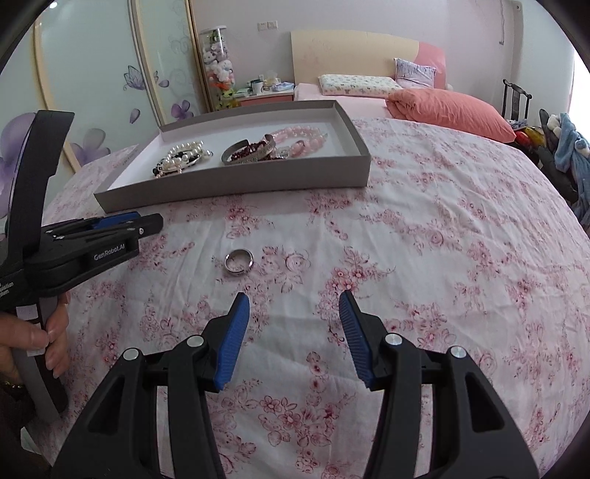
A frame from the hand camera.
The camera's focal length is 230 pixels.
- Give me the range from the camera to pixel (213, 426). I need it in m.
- 0.086 m
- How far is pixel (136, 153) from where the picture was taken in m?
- 0.283 m
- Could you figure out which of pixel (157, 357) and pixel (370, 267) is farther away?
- pixel (370, 267)
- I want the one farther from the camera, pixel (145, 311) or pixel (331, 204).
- pixel (331, 204)
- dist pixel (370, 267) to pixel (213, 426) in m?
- 0.141 m
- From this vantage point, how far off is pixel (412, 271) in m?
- 0.143 m
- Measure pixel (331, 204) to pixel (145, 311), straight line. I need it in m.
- 0.174 m
